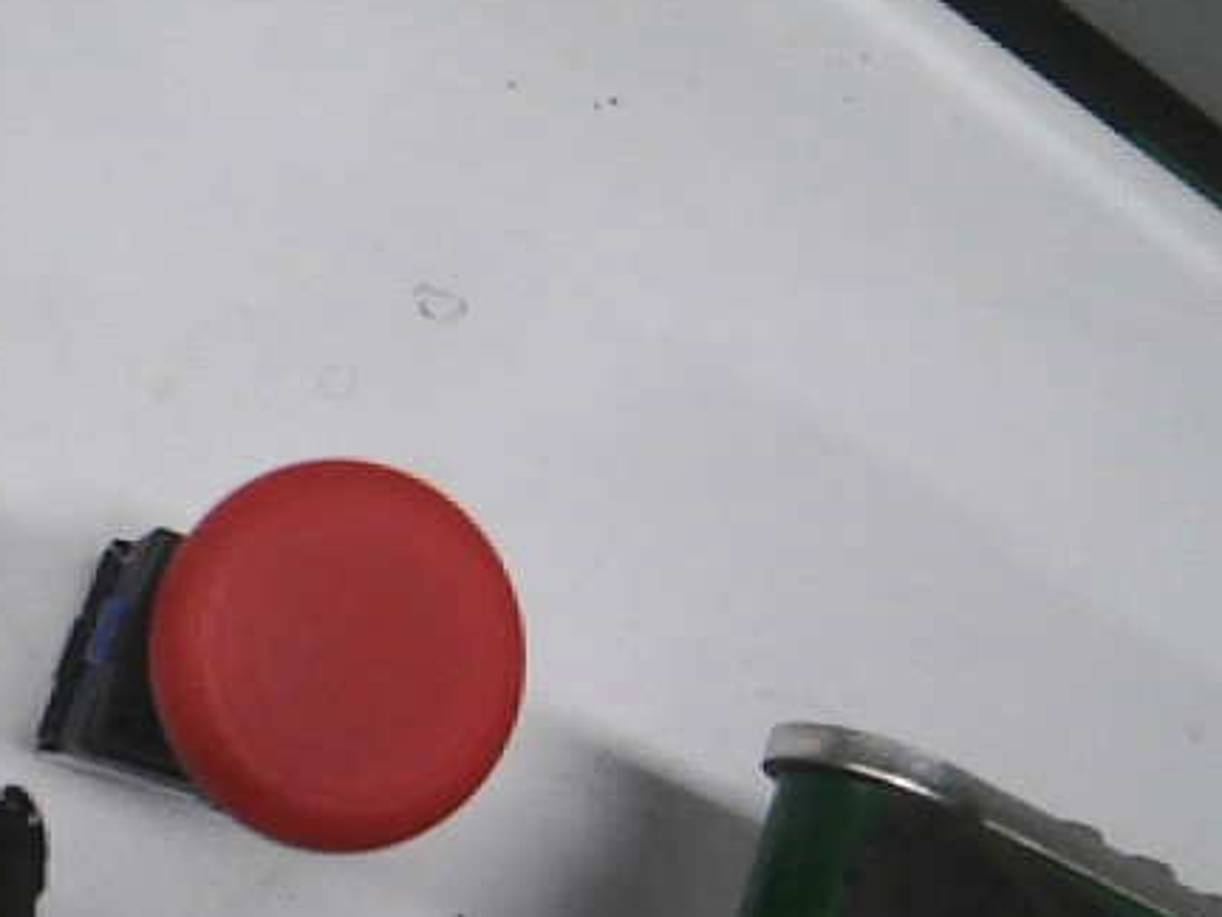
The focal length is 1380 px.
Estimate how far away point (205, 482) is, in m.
0.211
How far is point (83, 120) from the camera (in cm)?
21.2
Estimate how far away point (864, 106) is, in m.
0.277
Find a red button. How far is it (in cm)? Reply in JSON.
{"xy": [335, 624], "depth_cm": 13.7}
